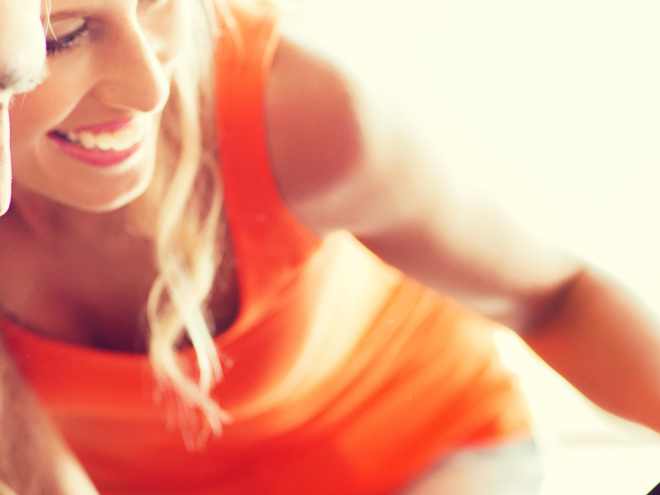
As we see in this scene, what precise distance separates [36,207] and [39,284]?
8 cm

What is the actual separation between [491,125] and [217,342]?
4.80 feet

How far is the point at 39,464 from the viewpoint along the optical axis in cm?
102

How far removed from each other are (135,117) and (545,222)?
135 cm

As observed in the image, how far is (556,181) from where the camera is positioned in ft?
7.34

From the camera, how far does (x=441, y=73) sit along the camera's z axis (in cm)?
242

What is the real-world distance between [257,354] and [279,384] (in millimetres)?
45

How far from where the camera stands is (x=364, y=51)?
1.03 metres

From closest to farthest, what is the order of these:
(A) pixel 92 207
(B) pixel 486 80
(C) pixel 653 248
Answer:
(A) pixel 92 207
(C) pixel 653 248
(B) pixel 486 80

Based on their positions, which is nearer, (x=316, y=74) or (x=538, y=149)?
(x=316, y=74)

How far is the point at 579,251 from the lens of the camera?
1084 millimetres

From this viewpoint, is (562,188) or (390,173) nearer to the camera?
(390,173)

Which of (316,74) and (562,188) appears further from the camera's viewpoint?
(562,188)

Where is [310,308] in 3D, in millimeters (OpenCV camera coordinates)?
(-19, 60, 1062)

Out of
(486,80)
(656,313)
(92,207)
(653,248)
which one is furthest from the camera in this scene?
(486,80)

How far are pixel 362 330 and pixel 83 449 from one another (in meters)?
0.31

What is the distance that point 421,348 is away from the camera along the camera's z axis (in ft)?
3.88

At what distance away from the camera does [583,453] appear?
169 cm

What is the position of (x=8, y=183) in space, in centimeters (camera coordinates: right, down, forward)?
(-19, -4, 67)

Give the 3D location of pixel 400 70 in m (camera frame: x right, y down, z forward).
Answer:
(0.07, -0.18, 1.09)

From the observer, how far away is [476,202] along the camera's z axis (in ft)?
3.36

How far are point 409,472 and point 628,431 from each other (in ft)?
2.14

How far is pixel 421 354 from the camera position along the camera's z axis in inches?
46.4
